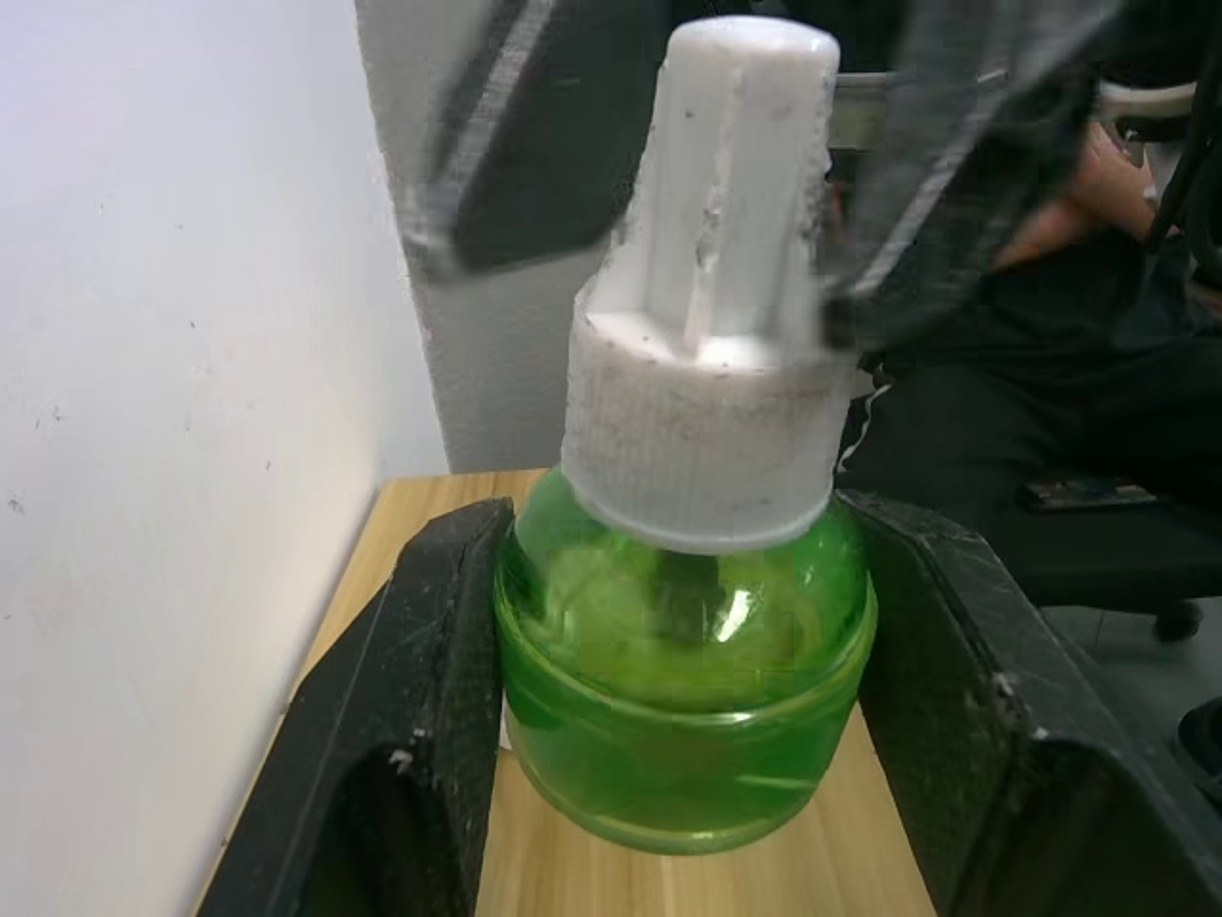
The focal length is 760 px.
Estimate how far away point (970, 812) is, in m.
0.061
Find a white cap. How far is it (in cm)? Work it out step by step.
Position in the image: (707, 383)
Edge pixels: (597, 274), (821, 292)
Size in pixels = sqrt((821 - 597)^2 + (292 - 274)^2) = 225 px
True size ≈ 1.8 cm
Depth = focal length * true size / size in pixels = 760 * 1.8 / 225 = 6.1 cm
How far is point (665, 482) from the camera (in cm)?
6.2
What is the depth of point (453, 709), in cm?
6.1
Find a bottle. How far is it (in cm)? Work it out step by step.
Position in the image: (684, 597)
Edge pixels: (652, 127), (702, 852)
Size in pixels = sqrt((702 - 652)^2 + (852 - 127)^2) = 727 px
True size ≈ 6.7 cm
Depth = focal length * true size / size in pixels = 760 * 6.7 / 727 = 7.0 cm
